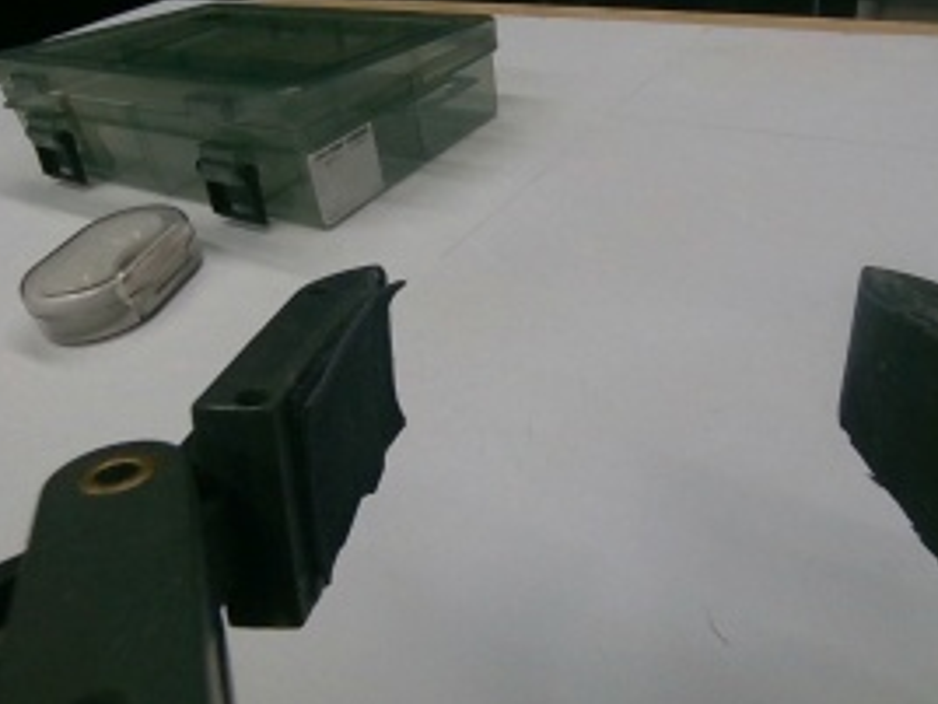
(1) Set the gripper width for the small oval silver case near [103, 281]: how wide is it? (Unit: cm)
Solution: 5.8 centimetres
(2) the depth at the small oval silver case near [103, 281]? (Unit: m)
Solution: 0.239 metres
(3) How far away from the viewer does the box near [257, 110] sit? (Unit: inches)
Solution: 10.5 inches
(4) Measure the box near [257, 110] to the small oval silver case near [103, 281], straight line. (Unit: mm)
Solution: 77 millimetres
